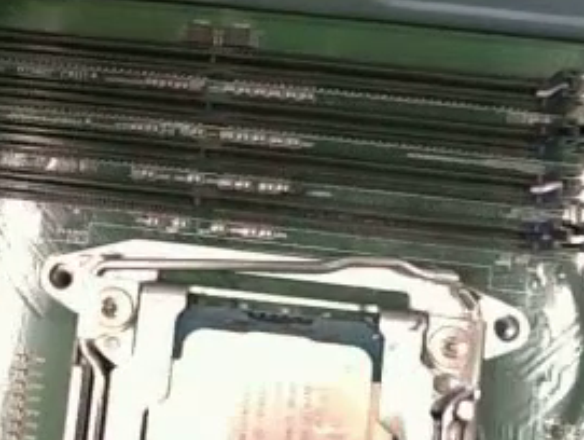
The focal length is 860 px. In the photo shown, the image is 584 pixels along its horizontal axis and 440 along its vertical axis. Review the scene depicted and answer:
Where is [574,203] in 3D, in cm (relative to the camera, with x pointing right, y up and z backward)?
(5.6, 0.3, -17.6)

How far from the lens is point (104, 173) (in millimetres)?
183

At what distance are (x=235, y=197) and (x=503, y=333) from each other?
0.063 metres

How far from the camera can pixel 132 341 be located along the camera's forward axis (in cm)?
17.8

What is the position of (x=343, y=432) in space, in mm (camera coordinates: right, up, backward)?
(10, -42, -175)

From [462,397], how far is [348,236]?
4.0cm

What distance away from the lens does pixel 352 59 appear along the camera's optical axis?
188 millimetres

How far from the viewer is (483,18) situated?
0.610 feet

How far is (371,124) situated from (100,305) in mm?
69

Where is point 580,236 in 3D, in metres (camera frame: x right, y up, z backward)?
(0.056, -0.003, -0.175)

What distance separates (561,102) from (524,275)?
3.7cm

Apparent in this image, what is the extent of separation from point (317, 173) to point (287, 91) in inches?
0.75

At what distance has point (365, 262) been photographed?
18.3 cm

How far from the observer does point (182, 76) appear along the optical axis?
7.30 inches

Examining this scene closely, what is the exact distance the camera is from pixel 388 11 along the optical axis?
0.614ft

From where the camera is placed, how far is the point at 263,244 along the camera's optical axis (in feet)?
0.603

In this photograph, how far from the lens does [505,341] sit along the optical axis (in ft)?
0.610

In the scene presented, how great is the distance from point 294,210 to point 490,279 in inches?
1.73
